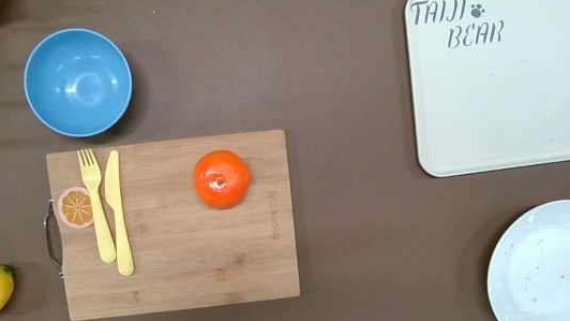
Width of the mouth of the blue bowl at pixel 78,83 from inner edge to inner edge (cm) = 12.4
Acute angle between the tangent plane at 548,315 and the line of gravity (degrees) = 81
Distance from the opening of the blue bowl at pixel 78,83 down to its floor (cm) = 4.0
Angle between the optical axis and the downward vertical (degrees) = 7
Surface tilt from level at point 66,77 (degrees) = 27
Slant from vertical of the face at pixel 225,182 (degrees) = 86
